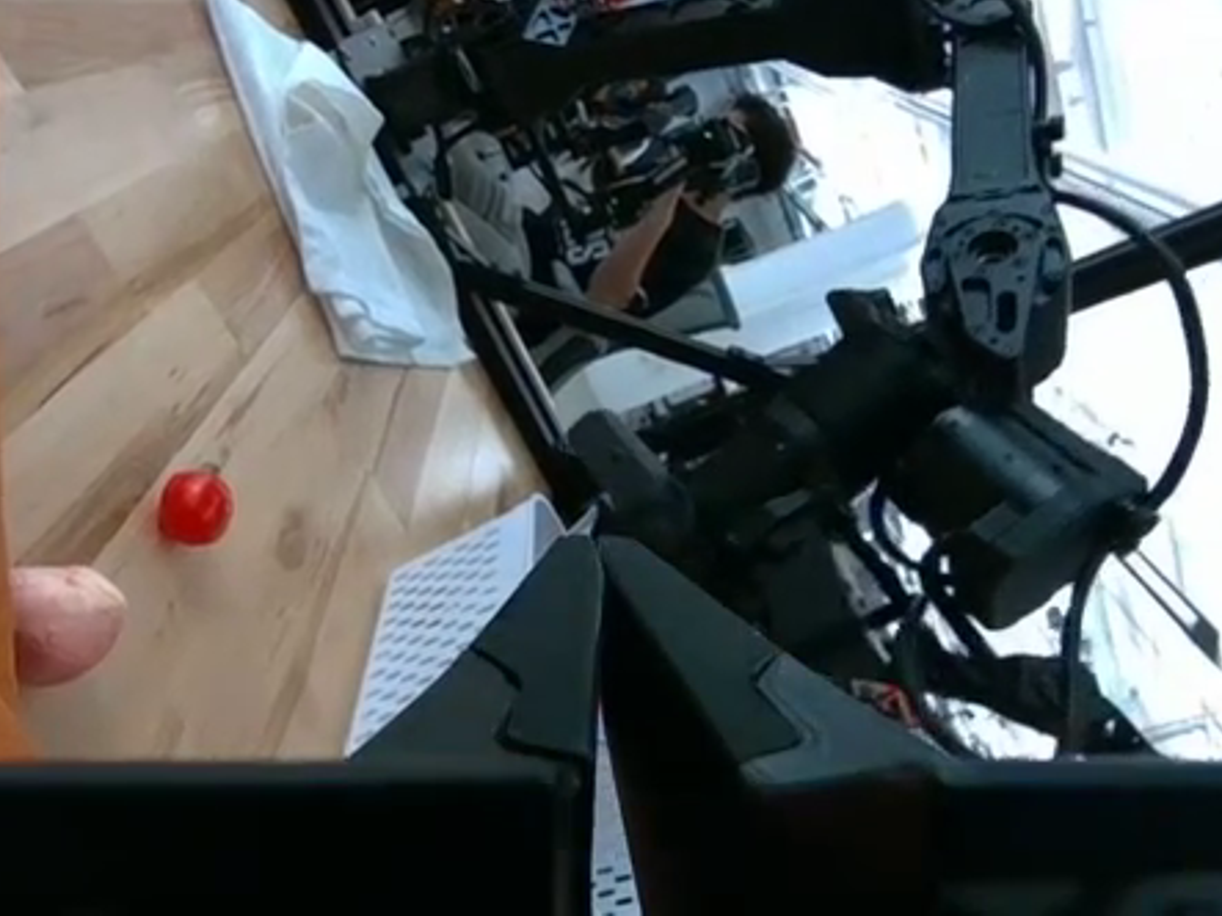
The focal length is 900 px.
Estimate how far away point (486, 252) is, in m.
0.76
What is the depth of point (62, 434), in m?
0.28
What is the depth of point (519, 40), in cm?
65.0
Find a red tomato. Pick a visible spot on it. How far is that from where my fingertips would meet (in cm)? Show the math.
Where the fingertips would meet: at (613, 584), depth ≈ 11.0 cm
Red tomato: at (197, 503), depth ≈ 30.2 cm
Forward = object depth − fingertip depth = 30.2 − 11.0 = 19.2 cm
Right of the fingertips ≈ -12.3 cm
Down from the fingertips ≈ 0.7 cm
Distance = √(forward² + right² + down²) = √(19.2² + (-12.3)² + 0.7²) = 22.8 cm
